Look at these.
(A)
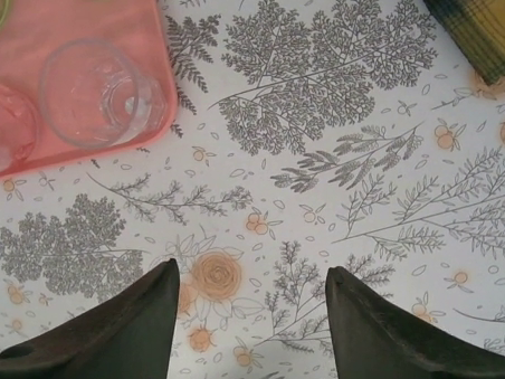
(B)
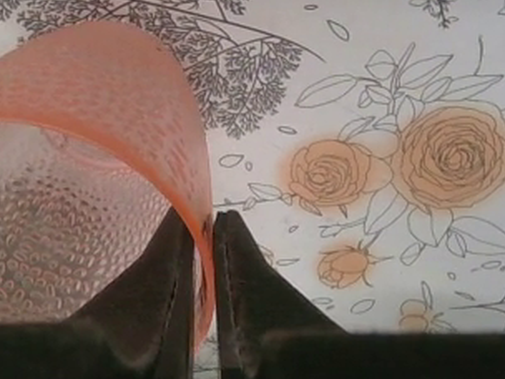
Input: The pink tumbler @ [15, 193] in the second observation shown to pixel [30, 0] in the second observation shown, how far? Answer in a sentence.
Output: The 3D distance between the pink tumbler @ [15, 193] in the second observation shown and pixel [30, 0] in the second observation shown comes to 62 millimeters.
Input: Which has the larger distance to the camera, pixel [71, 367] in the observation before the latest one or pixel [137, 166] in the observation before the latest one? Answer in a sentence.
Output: Measured from the camera, the farther of pixel [71, 367] in the observation before the latest one and pixel [137, 166] in the observation before the latest one is pixel [137, 166] in the observation before the latest one.
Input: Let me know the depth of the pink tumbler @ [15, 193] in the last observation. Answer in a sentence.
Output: In camera coordinates, the pink tumbler @ [15, 193] in the last observation has a depth of 184 millimeters.
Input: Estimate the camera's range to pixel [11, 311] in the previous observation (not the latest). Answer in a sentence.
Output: Judging by eye, pixel [11, 311] in the previous observation (not the latest) is 372 millimeters from the camera.
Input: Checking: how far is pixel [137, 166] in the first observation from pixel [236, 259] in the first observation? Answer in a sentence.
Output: From pixel [137, 166] in the first observation to pixel [236, 259] in the first observation it is 104 millimeters.
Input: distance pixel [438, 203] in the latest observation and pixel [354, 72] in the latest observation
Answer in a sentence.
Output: The distance of pixel [438, 203] in the latest observation from pixel [354, 72] in the latest observation is about 57 millimeters.
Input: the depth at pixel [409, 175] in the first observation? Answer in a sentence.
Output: The z-distance from the camera to pixel [409, 175] in the first observation is 308 millimeters.
